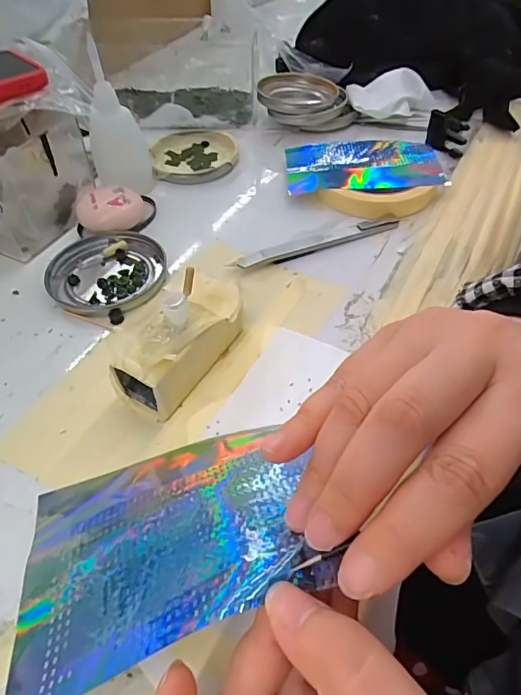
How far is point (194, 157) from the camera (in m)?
0.42
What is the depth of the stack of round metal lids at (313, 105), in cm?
46.2
